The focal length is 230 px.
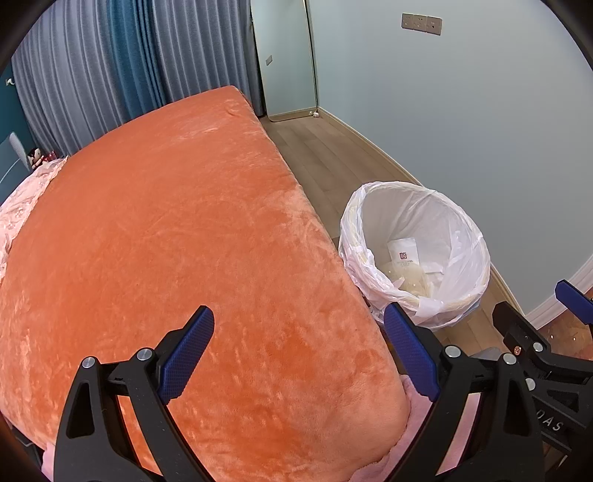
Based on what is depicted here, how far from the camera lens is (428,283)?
0.438 m

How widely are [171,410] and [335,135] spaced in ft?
5.888

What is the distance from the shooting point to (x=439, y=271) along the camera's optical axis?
1.333ft

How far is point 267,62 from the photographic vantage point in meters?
1.507

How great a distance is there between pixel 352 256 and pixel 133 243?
0.405m

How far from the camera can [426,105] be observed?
830mm

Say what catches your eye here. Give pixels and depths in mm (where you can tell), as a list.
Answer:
- orange plush blanket [178,237]: 368 mm
- pale pink quilt [22,208]
- small doll [35,158]

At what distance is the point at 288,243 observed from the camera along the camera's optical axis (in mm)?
344

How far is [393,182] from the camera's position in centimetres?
38.2

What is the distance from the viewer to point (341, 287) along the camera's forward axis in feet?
0.978

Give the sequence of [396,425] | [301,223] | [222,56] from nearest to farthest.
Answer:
[396,425], [301,223], [222,56]

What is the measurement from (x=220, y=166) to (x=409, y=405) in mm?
581

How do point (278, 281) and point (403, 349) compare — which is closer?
point (403, 349)

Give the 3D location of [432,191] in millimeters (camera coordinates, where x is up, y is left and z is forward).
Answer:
(94, -255, 370)

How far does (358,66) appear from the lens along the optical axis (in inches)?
44.84

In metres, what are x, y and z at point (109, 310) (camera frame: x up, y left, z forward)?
(-0.117, 0.319, 0.276)

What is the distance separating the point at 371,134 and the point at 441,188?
64.1cm

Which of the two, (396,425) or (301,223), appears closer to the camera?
(396,425)
